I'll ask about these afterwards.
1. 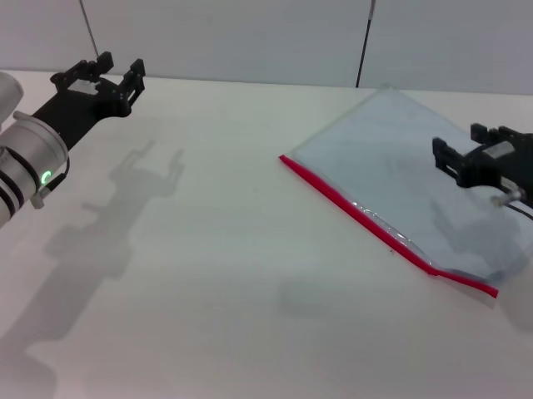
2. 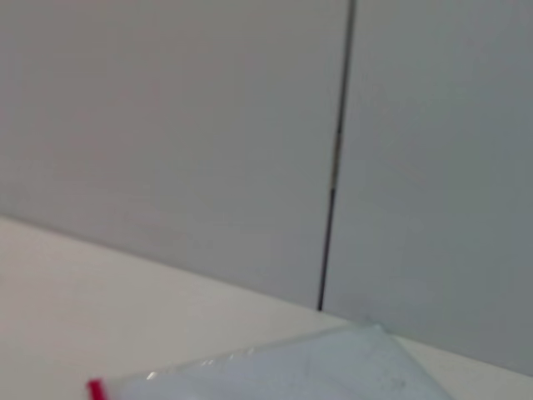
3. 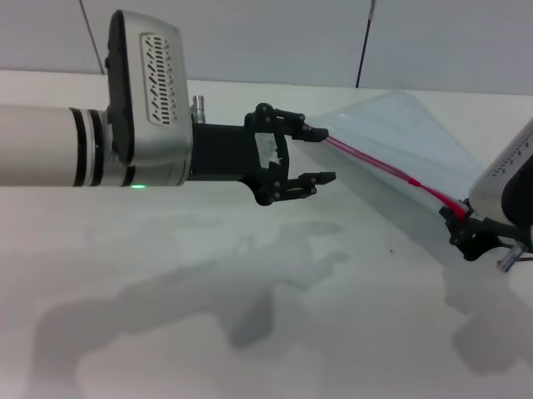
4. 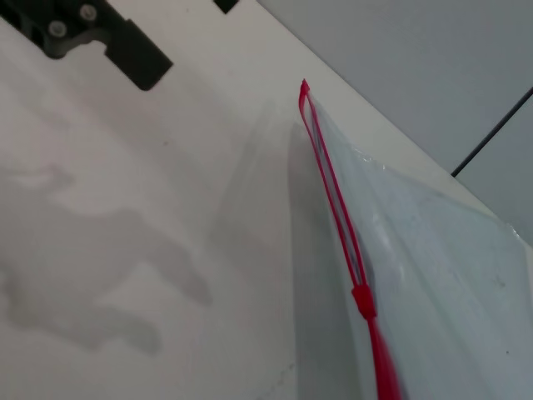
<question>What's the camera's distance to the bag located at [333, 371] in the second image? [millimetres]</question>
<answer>353mm.</answer>
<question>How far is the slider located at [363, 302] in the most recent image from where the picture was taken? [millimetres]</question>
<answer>296mm.</answer>
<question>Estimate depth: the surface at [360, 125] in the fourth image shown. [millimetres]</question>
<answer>425mm.</answer>
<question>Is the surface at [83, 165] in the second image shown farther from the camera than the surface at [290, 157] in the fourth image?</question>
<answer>Yes.</answer>
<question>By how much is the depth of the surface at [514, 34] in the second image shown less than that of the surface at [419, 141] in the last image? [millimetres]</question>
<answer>150mm.</answer>
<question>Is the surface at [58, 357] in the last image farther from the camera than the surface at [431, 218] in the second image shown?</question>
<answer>No.</answer>
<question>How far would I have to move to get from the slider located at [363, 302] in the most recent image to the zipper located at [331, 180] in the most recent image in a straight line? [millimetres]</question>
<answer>102mm.</answer>
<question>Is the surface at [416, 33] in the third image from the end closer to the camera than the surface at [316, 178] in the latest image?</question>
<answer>Yes.</answer>
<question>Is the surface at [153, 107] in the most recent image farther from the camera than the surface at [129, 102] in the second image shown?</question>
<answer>No.</answer>
